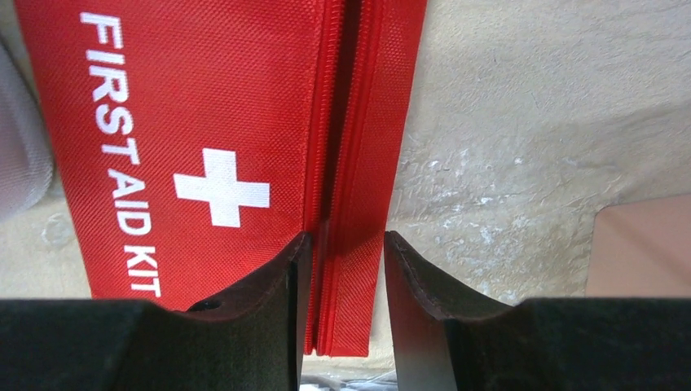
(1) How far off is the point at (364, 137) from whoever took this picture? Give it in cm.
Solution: 13.5 cm
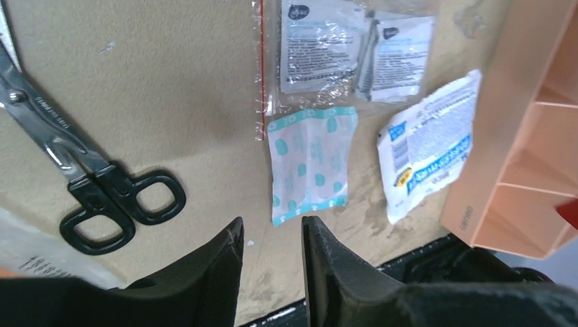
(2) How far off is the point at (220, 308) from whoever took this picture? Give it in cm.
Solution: 9.4 cm
